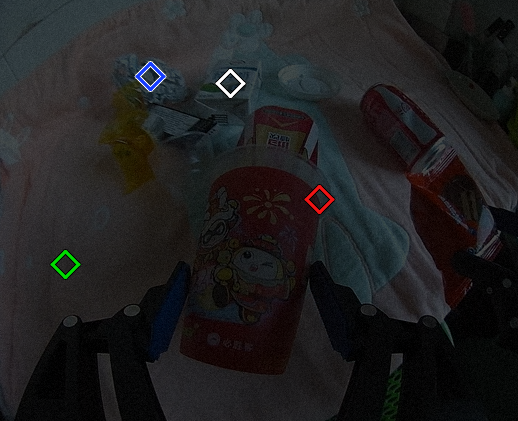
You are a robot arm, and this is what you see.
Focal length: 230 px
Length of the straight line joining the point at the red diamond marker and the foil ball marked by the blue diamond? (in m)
0.233 meters.

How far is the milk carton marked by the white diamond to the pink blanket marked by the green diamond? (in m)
0.285 meters.

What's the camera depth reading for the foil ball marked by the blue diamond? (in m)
0.209 meters.

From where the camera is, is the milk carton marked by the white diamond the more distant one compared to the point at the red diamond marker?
Yes.

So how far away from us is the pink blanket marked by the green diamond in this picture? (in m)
0.180 meters.

